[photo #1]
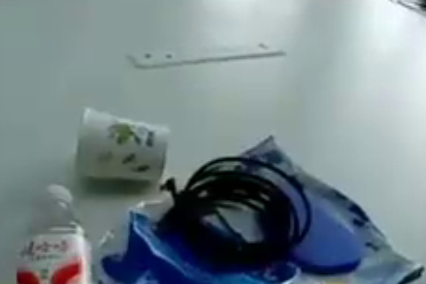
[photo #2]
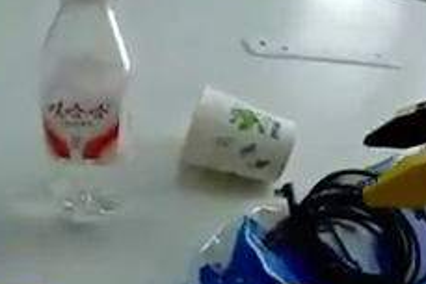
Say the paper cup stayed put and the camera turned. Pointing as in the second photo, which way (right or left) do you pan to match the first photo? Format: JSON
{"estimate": "right"}
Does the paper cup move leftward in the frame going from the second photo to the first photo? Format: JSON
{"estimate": "yes"}
